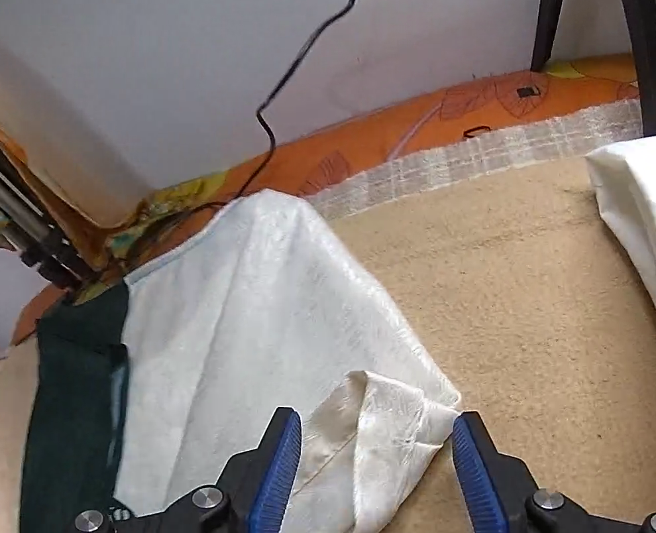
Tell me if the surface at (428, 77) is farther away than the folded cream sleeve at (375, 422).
Yep

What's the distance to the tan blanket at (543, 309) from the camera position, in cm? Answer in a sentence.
Relative to the camera, the tan blanket at (543, 309) sits at a depth of 14.0 cm.

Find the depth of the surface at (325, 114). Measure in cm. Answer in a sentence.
Judging by eye, the surface at (325, 114) is 27.9 cm from the camera.

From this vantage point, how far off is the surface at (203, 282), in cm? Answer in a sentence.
Relative to the camera, the surface at (203, 282) sits at a depth of 23.6 cm.

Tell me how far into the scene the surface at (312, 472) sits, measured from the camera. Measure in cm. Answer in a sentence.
The depth of the surface at (312, 472) is 13.1 cm.

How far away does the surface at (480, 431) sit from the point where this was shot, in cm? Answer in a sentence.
The distance between the lens and the surface at (480, 431) is 9.6 cm.

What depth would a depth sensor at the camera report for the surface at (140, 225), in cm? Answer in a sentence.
The surface at (140, 225) sits 32.6 cm from the camera.

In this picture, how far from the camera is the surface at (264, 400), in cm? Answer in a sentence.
The surface at (264, 400) lies at roughly 16.9 cm from the camera.

